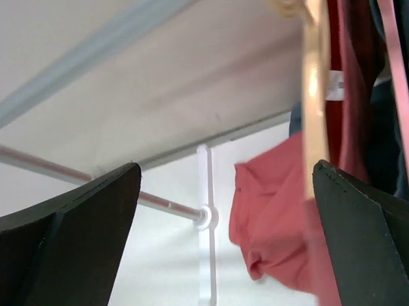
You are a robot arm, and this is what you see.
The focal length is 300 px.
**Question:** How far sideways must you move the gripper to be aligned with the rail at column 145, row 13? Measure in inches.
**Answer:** That's 2 inches to the left.

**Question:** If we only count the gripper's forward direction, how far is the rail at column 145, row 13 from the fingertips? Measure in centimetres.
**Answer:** I'd say 9 centimetres.

